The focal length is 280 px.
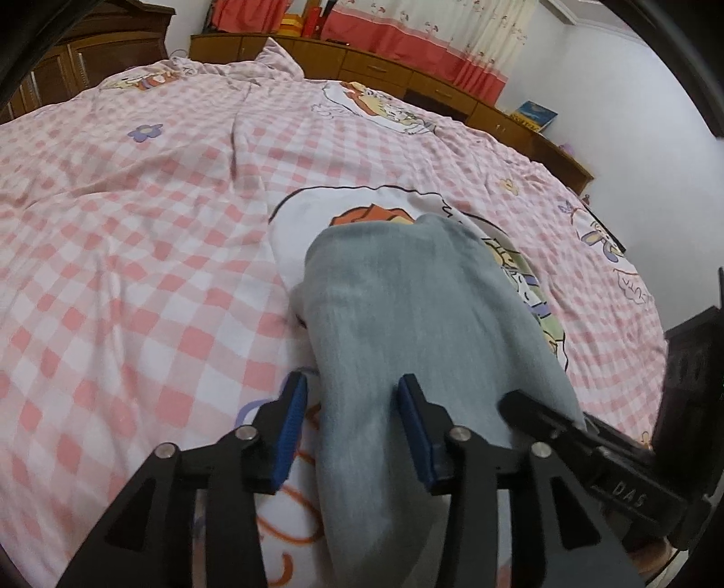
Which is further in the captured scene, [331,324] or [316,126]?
[316,126]

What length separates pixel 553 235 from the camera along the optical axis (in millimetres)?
433

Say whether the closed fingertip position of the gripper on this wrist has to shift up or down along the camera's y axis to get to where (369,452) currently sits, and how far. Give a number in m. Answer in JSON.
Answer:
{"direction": "down", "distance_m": 0.019}

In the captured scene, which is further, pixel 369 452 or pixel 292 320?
pixel 292 320

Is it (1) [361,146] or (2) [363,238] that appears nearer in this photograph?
(2) [363,238]

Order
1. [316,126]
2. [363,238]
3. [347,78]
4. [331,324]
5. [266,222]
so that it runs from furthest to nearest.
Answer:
[347,78]
[316,126]
[266,222]
[363,238]
[331,324]

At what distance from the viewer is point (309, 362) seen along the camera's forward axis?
0.145 metres

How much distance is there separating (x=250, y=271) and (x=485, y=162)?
592 millimetres

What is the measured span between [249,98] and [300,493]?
0.630 m

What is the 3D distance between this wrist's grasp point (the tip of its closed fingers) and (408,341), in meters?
0.035

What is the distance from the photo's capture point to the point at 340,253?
142 millimetres

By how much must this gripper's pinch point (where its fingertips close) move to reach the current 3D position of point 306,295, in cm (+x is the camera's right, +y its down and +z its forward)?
(-2.2, -4.2, 0.5)

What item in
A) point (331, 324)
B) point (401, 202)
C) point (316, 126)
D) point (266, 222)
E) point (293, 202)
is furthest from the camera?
point (316, 126)

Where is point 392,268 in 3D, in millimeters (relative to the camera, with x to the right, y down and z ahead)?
(23, -22, 147)

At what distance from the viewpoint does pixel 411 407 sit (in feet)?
0.306

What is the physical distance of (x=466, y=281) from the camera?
0.167m

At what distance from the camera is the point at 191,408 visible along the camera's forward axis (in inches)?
4.20

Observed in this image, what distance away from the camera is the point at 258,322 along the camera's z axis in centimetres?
15.3

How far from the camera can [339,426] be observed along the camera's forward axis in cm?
9.7

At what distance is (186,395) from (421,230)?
0.541 feet

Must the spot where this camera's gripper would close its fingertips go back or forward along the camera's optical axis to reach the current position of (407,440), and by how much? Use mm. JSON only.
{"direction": "back", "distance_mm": 40}

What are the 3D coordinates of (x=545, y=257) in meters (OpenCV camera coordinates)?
(0.289, -0.077, 0.333)

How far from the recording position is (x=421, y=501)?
0.274ft

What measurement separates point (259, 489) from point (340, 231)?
12.9cm

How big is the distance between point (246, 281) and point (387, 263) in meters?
0.090

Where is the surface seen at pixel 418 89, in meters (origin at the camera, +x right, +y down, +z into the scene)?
(0.517, -1.679, 1.577)

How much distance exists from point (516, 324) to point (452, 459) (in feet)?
0.355
